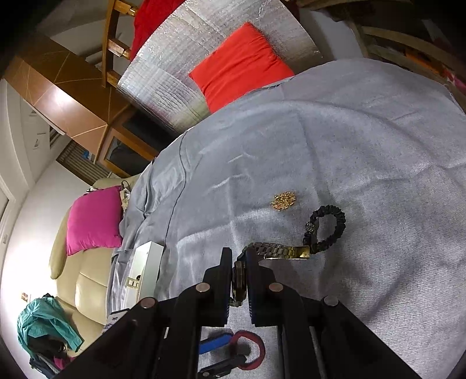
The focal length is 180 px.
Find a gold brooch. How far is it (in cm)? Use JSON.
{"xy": [284, 200], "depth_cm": 25.2}
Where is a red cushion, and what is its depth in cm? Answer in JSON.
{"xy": [245, 63], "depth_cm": 56.4}
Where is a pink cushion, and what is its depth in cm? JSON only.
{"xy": [94, 219], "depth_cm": 71.7}
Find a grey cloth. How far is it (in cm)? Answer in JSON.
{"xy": [367, 137], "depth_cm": 19.5}
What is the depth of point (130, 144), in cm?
91.2
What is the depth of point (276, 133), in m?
0.356
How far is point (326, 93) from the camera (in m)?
0.305
